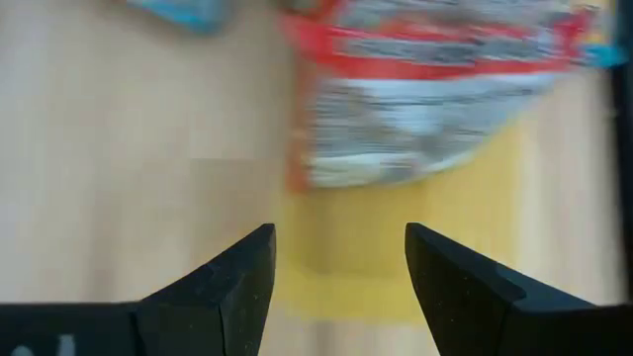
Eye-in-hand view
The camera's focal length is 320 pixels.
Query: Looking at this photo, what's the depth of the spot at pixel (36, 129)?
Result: About 195 mm.
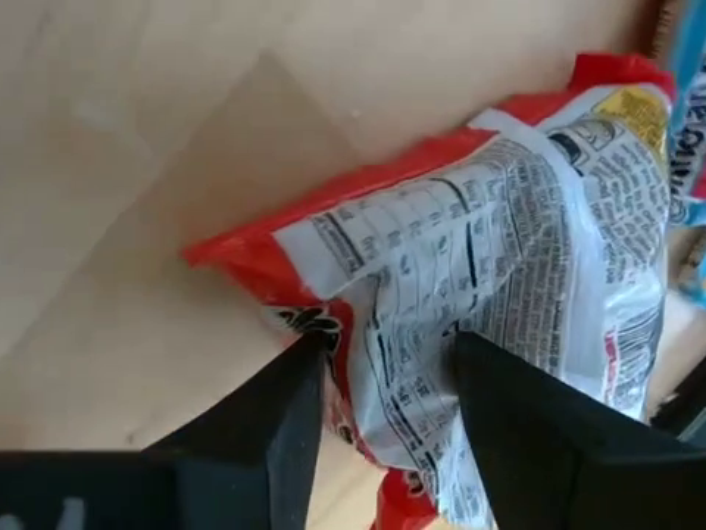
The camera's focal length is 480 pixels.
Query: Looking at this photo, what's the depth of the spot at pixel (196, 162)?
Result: About 87 mm.
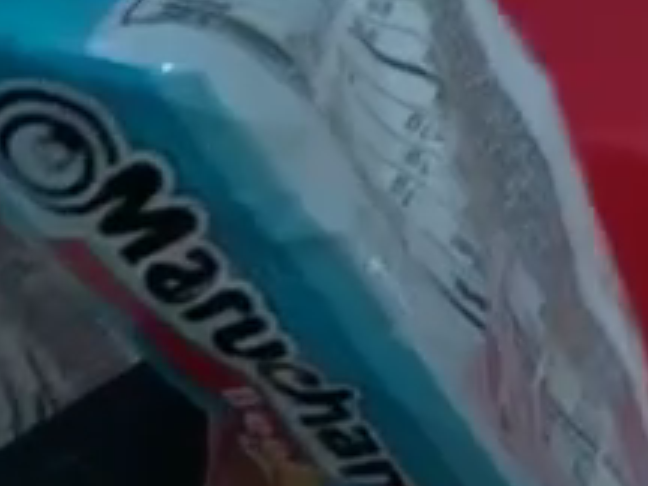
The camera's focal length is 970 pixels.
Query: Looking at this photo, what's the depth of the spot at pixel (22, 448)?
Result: About 79 mm.
